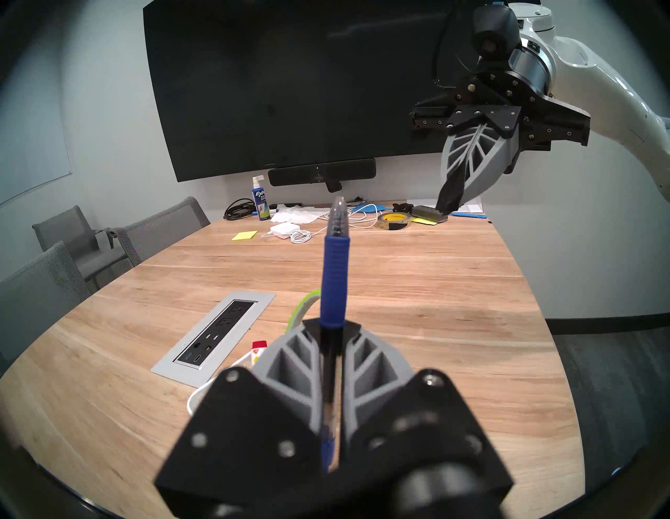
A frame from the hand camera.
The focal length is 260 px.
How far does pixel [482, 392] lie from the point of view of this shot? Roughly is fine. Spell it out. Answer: Twenty-nine centimetres.
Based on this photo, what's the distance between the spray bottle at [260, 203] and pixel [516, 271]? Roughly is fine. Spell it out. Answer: Ninety-six centimetres.
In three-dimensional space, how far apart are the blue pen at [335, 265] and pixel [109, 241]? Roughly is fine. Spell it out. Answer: Two hundred forty-five centimetres.
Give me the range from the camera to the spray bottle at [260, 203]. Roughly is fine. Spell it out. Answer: One hundred nine centimetres.
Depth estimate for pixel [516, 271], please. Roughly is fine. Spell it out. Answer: Fifty-two centimetres.
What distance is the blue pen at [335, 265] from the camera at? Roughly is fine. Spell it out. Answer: Ten centimetres.
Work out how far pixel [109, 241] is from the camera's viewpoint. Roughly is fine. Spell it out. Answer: One hundred seventy-eight centimetres.
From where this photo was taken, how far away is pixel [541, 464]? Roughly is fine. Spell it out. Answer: Nineteen centimetres.
